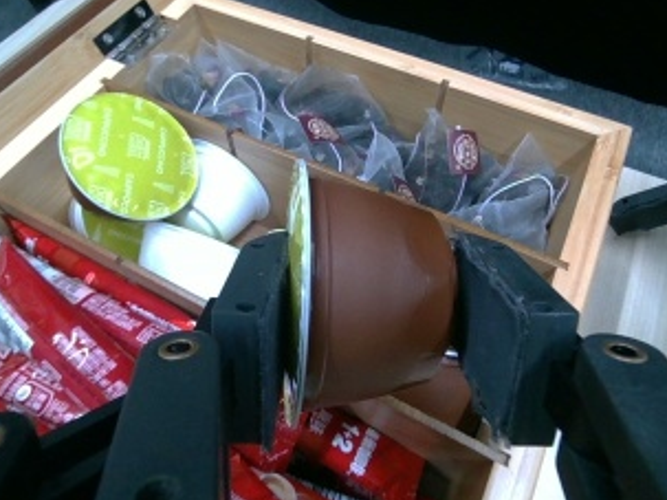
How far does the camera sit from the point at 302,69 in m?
0.25

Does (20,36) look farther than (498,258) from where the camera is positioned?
Yes

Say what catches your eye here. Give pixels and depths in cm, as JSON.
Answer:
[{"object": "open wooden tea box", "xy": [602, 192], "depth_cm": 18.2}, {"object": "brown plastic capsule", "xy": [384, 300], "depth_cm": 8.9}]

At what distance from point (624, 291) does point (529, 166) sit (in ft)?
0.29

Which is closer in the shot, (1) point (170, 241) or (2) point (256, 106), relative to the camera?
(1) point (170, 241)

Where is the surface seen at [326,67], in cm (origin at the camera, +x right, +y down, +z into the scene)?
(-0.3, -9.0, 23.5)

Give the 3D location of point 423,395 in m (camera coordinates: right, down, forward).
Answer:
(0.032, 0.051, 0.169)

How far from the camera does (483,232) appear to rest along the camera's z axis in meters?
0.18

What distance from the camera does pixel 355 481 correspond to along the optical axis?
15.8 centimetres

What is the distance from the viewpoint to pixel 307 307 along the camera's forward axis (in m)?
0.08

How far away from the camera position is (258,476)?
13.4 cm

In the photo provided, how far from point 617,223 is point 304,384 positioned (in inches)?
9.04

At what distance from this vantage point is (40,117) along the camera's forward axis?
0.21m

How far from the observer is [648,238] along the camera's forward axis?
259mm

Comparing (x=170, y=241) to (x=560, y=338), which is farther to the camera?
(x=170, y=241)

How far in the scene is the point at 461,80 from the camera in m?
0.22

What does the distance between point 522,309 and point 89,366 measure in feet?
0.42

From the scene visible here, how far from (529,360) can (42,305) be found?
0.490 feet
